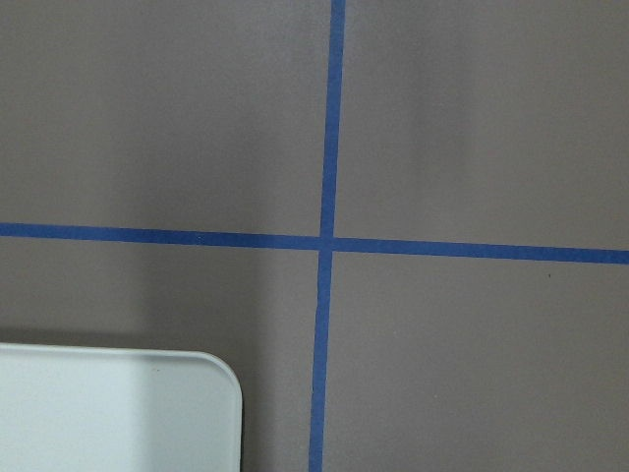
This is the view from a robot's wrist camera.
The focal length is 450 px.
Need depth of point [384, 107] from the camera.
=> About 33 cm
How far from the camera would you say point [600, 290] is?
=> About 33 cm
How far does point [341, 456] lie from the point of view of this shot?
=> About 34 cm
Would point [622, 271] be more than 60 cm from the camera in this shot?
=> No
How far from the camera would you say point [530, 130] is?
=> About 33 cm
